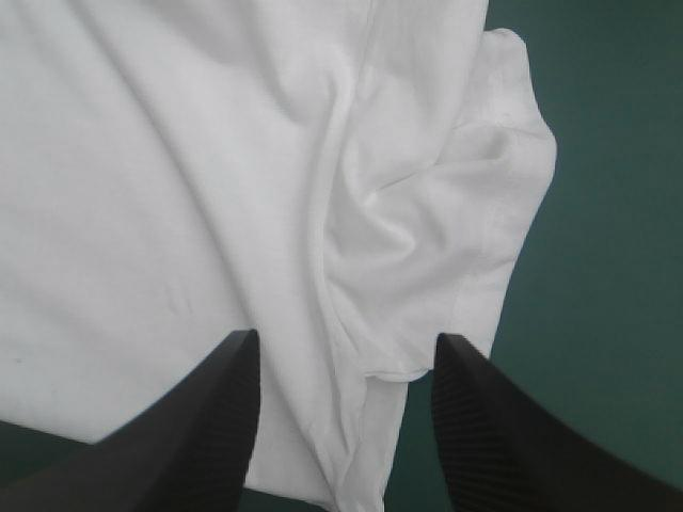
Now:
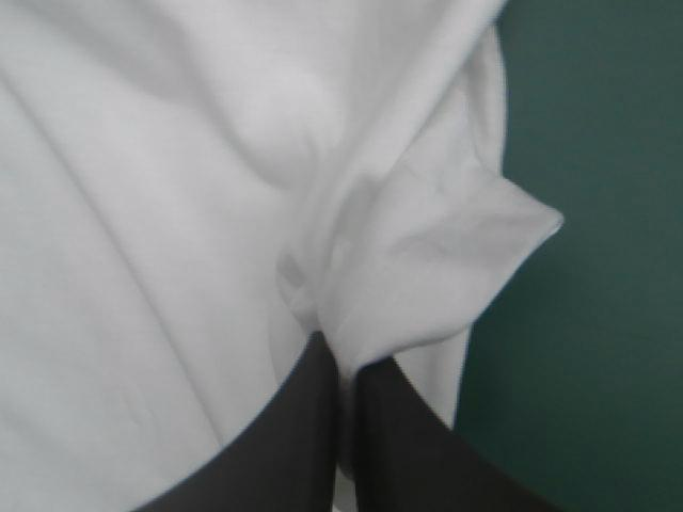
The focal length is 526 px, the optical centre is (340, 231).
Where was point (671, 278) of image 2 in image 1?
[575, 185]
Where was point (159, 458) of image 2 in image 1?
[196, 337]
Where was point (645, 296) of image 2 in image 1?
[559, 198]
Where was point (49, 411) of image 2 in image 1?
[102, 302]
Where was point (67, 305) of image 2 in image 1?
[129, 214]
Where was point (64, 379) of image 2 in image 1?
[119, 274]
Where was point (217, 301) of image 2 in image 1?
[253, 207]
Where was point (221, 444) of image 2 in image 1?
[251, 319]
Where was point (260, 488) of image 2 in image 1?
on the gripper
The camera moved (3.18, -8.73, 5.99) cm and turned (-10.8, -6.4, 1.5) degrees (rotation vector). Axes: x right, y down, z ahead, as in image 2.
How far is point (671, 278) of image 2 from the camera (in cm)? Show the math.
In image 1: (575, 185)
Lens distortion: small
Corrected for the turn = (575, 185) rotated by (10.8, 6.4, -1.5) degrees = (658, 68)
Shift in y = 68 - 278 = -210 px
Pixels from centre = 68 - 231 = -163 px
Depth = (focal length · move down - pixels from centre · move ahead) / shift = (526 · (-8.73) - (-163) · 5.99) / (-210) = (-4591.98 - (-976.37)) / (-210) = -3615.61 / (-210) = 17.2 cm
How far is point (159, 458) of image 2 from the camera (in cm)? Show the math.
In image 1: (196, 337)
Lens distortion: small
Corrected for the turn = (196, 337) rotated by (10.8, 6.4, -1.5) degrees = (261, 238)
Shift in y = 238 - 458 = -220 px
Pixels from centre = 238 - 231 = 7 px
Depth = (focal length · move down - pixels from centre · move ahead) / shift = (526 · (-8.73) - 7 · 5.99) / (-220) = (-4591.98 - 41.93) / (-220) = -4633.91 / (-220) = 21.1 cm
